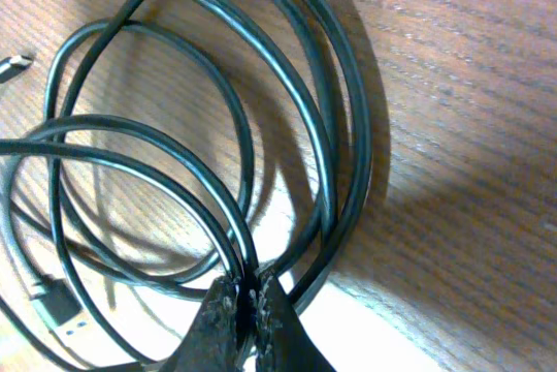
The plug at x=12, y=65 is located 17.7 centimeters from the end effector's fingertips.
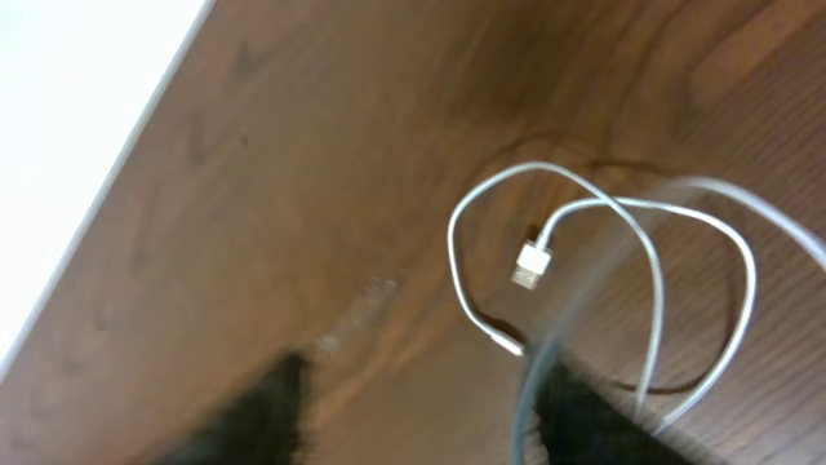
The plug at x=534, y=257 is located 15.0 centimeters from the end effector's fingertips.
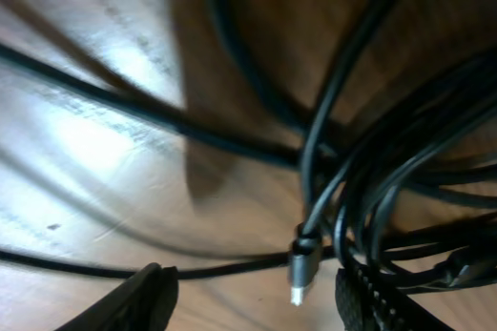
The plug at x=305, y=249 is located 2.0 centimeters from the end effector's fingertips.
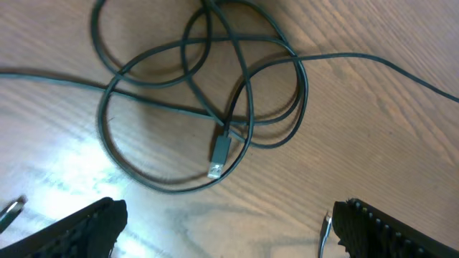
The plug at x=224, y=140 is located 13.4 centimeters from the end effector's fingertips.
